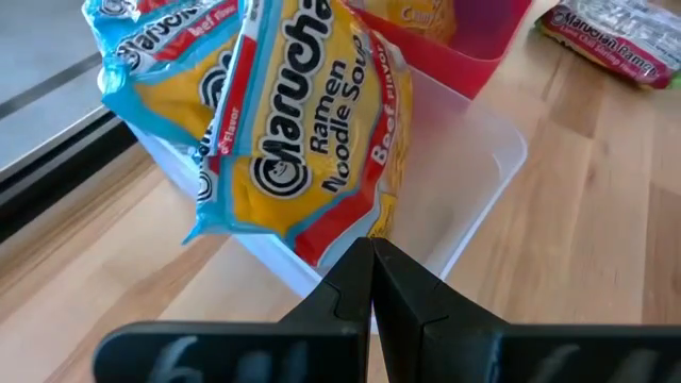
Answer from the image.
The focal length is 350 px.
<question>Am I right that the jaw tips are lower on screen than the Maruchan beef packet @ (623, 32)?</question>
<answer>Yes</answer>
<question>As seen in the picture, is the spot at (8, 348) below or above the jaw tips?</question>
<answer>Below</answer>
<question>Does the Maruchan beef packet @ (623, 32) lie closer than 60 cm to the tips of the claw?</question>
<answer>Yes</answer>
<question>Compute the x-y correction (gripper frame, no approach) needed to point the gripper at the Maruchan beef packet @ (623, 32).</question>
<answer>25.0 cm right and 8.9 cm up</answer>
